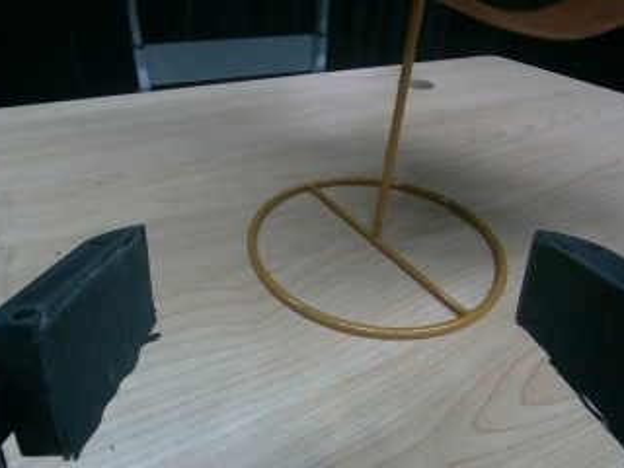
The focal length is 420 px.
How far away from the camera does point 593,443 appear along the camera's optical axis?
0.572 ft

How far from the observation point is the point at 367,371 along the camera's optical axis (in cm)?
19.6

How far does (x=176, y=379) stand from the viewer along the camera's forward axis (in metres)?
0.186

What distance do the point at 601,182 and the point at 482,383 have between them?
0.264 metres

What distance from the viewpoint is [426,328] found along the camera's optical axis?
0.707 ft

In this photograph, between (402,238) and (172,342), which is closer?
(172,342)

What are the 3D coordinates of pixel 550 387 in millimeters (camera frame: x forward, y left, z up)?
(195, -109, -70)

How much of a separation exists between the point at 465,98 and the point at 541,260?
1.636 feet

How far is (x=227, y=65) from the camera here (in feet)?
5.673

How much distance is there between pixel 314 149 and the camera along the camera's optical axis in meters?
0.389

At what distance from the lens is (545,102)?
1.759 feet

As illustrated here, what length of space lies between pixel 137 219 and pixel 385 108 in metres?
0.318

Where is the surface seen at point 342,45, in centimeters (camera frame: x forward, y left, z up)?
(237.3, -16.7, 105.4)

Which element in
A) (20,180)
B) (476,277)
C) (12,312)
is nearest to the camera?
(12,312)

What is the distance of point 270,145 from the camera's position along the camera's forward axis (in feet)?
1.285

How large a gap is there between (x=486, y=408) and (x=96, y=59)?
5.622 feet

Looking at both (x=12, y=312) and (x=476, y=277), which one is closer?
(x=12, y=312)
